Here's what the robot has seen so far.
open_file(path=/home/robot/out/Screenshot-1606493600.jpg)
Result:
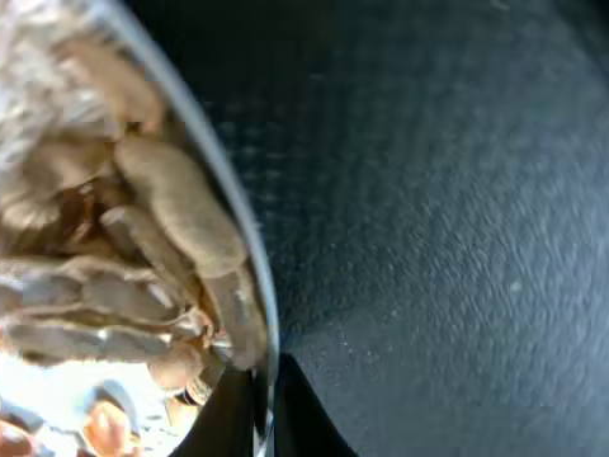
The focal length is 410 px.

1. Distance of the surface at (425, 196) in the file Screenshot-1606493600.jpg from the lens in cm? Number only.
8.9
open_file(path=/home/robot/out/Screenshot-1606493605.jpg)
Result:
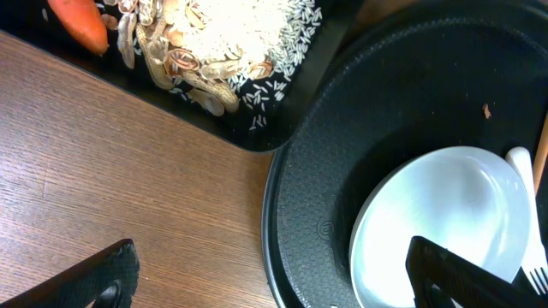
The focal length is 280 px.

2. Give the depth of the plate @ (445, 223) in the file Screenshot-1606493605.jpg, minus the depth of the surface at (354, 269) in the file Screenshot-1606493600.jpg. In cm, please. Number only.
17.3
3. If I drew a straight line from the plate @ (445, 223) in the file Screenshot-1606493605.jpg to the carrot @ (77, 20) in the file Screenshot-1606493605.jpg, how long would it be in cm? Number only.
33.6
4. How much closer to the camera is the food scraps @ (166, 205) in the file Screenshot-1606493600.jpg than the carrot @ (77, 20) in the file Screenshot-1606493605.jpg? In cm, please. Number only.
8.2
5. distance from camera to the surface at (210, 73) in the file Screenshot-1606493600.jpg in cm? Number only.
7.8
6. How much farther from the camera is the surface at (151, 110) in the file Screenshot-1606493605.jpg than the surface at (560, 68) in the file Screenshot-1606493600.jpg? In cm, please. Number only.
12.1
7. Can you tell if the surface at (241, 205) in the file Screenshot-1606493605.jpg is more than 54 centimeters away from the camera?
No
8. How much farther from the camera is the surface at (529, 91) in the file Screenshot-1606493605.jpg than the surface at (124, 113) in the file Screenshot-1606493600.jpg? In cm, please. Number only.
18.5
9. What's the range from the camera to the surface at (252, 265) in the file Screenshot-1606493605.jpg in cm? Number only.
23.9
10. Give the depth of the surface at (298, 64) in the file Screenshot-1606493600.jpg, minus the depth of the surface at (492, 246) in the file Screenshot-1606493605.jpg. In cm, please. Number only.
-21.1
